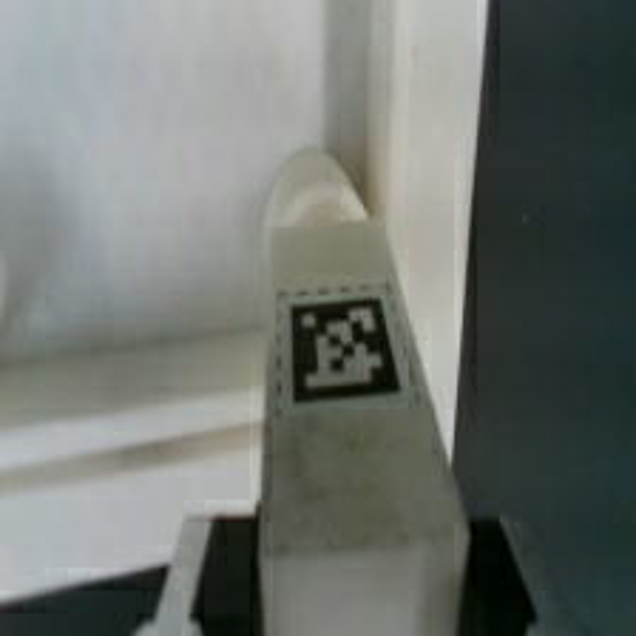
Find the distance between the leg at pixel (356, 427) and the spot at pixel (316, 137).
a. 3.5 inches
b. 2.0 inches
a.
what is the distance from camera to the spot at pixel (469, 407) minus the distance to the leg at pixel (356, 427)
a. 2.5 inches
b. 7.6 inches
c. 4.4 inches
c.
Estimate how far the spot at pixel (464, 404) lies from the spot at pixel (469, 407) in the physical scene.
0.1 inches
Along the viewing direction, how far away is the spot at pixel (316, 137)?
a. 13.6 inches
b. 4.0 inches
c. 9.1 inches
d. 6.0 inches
d.
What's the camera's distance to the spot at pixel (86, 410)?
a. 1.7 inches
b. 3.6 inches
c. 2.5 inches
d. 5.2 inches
d.
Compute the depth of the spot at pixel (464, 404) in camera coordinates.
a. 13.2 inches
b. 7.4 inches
b.
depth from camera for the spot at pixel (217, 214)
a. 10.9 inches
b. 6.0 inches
b.
